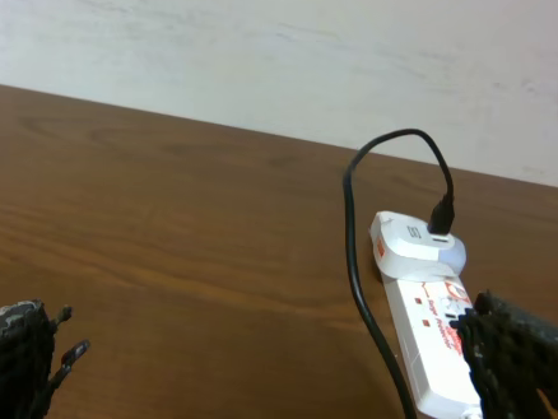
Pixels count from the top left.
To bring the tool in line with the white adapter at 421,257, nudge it right.
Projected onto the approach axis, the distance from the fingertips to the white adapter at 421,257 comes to two hundred nineteen millimetres.
